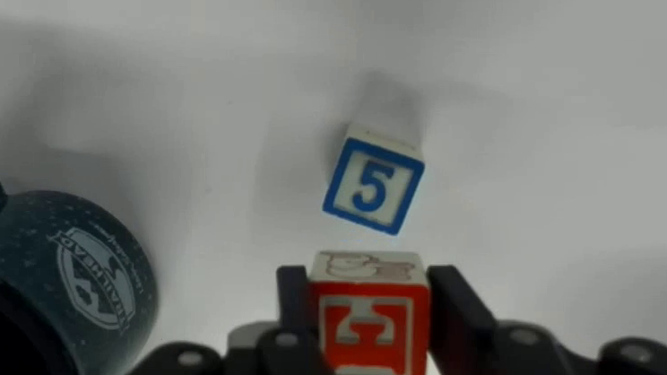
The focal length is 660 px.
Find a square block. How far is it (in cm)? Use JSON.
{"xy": [377, 174], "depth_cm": 23.3}
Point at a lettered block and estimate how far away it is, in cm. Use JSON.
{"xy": [369, 291], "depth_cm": 16.1}
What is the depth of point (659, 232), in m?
0.253
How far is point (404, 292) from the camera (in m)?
0.159
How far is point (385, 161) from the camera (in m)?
0.231
